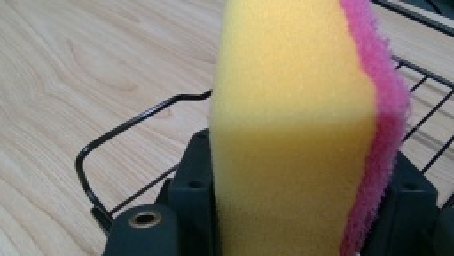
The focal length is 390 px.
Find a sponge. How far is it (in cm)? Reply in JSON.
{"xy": [298, 212], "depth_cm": 7.0}
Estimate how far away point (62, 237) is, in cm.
20.7
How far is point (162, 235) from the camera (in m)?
0.066
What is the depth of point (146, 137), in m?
0.254
